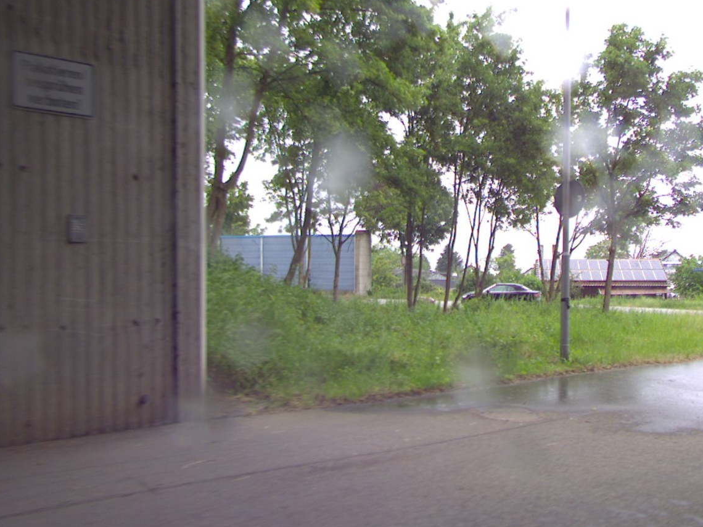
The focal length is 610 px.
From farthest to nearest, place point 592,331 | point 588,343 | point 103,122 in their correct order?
1. point 592,331
2. point 588,343
3. point 103,122

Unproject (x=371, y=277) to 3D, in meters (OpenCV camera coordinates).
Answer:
(1.52, 0.99, 44.64)

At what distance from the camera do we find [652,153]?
19745 mm

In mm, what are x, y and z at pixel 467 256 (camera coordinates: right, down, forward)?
(3733, -207, 19451)

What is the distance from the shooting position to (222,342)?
7.38 meters

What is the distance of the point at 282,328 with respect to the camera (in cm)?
841

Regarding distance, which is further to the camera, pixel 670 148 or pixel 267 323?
pixel 670 148

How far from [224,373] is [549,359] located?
4.93 meters

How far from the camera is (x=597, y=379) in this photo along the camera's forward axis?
838 centimetres

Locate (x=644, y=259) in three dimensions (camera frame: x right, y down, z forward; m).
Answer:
(24.28, -0.35, 48.89)

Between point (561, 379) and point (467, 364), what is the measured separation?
1402 mm

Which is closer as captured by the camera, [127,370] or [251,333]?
[127,370]

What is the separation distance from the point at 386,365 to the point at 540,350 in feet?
10.4

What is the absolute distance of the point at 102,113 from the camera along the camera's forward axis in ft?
17.2

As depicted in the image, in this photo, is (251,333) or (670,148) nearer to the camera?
(251,333)

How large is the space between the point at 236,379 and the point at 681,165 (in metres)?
14.9

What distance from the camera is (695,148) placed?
62.3 feet

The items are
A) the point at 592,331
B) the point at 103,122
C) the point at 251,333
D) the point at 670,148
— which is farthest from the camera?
the point at 670,148

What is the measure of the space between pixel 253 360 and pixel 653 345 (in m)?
7.66

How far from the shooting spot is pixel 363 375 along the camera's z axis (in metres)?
7.22

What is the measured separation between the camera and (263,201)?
99.9ft

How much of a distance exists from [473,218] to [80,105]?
1975cm

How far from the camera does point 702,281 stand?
4189 cm
